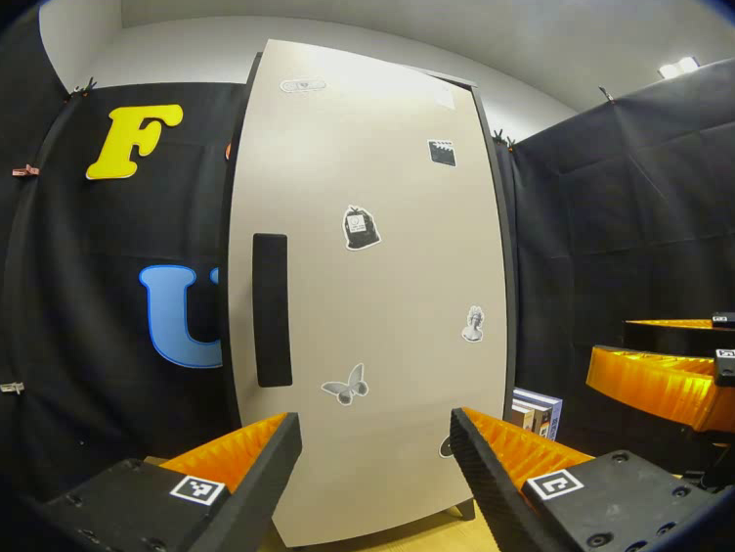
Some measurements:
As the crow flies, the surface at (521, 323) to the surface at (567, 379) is 32.1cm.
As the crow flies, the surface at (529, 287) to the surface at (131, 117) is 156.8cm.
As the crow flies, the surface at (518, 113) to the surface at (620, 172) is 107.5cm.
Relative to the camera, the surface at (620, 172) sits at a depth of 77.5cm.
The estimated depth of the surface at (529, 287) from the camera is 110.9cm.
